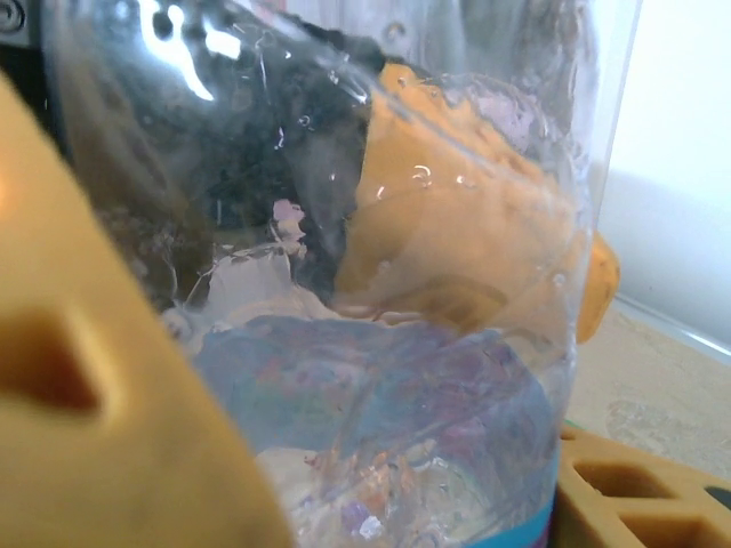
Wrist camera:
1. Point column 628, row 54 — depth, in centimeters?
56.0 centimeters from the camera.
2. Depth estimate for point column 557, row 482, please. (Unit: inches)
2.6 inches from the camera.
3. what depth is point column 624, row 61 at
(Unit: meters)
I'd say 0.573 meters.
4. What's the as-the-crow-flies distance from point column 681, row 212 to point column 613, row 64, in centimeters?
About 21.6 centimeters, straight-line.
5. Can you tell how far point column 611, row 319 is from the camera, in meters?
It's 0.603 meters away.
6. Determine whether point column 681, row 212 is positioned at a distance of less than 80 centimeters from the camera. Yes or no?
yes
